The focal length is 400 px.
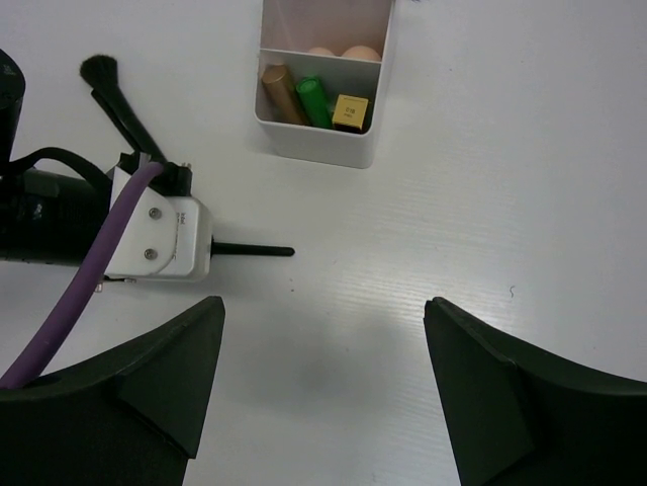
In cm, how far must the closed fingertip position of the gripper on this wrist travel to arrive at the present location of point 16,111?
16.3

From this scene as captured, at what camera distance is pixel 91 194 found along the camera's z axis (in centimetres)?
23.8

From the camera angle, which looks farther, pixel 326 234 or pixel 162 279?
pixel 326 234

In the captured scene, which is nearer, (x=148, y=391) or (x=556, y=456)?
(x=556, y=456)

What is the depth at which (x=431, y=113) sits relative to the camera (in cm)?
36.4

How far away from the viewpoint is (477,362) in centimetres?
9.8

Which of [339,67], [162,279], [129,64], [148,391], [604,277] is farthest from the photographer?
[129,64]

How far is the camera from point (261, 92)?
30.5 cm

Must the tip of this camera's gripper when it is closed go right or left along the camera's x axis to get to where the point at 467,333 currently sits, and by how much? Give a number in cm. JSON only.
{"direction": "right", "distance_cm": 3.9}

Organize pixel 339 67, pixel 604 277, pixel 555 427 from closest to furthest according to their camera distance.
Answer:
pixel 555 427
pixel 339 67
pixel 604 277

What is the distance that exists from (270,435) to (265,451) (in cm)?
1.3

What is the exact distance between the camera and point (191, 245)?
0.647 feet

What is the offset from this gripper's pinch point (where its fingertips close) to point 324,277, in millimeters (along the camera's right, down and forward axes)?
(-3, 5, 200)

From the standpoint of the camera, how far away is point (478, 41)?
37.1 centimetres

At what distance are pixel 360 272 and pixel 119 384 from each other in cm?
27.9

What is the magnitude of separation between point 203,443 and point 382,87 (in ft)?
1.076

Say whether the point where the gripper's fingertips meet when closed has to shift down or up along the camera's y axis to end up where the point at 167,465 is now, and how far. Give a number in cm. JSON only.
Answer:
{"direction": "down", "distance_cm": 3.2}

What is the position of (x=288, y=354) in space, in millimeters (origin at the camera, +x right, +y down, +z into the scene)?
(-36, 92, 342)

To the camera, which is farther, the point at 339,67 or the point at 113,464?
the point at 339,67

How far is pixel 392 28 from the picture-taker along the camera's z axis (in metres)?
0.282

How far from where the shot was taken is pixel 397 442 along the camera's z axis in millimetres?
321

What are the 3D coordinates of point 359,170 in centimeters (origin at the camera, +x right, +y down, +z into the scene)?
(2.6, -7.0, 36.2)

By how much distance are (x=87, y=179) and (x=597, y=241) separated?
1.273 feet

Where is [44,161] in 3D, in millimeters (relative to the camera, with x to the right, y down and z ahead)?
(-274, -83, 377)

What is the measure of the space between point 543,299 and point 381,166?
178 mm

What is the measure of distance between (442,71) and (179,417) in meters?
0.368

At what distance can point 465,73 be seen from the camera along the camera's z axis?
0.367 meters
